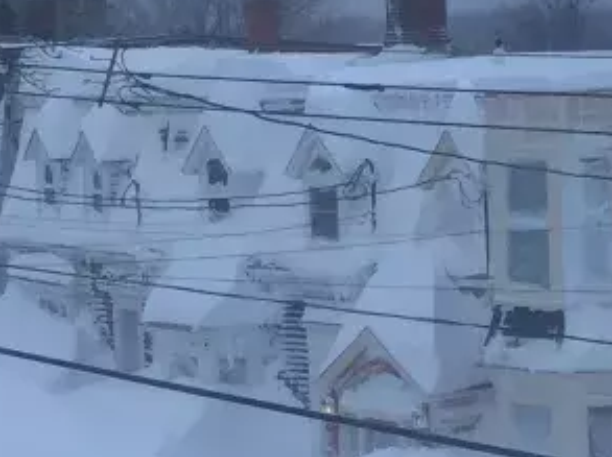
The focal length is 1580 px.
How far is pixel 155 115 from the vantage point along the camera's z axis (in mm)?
26759

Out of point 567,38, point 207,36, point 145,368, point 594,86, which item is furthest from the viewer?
point 567,38

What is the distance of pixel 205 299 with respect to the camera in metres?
23.8

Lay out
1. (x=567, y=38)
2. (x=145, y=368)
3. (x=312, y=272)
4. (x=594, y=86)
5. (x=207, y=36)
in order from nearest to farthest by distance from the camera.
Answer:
(x=207, y=36) < (x=594, y=86) < (x=312, y=272) < (x=145, y=368) < (x=567, y=38)

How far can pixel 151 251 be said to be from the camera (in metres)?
25.9

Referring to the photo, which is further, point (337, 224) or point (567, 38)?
point (567, 38)

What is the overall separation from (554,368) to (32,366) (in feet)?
39.7

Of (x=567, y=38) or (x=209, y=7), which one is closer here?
(x=209, y=7)

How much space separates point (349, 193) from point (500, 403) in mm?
3963

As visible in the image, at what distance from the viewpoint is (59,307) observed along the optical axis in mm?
29150

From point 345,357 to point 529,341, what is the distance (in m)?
2.77

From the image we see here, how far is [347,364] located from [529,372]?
9.10 ft

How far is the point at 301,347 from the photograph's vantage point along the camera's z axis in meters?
23.2

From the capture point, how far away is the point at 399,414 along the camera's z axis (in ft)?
66.5

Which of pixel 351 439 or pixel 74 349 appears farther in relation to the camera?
pixel 74 349

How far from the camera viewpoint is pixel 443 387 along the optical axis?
65.0 ft

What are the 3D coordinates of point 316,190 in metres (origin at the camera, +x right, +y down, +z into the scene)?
(0.15, -0.54, 22.81)

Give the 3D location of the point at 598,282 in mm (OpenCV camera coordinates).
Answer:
(3484, 647, 18884)

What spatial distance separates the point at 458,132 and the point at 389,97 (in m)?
1.90

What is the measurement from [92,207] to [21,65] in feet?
57.1

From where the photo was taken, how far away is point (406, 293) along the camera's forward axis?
20.4m

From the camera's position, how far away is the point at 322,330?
2252 centimetres

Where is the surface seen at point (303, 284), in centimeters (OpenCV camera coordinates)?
(-3, 82, 2290)
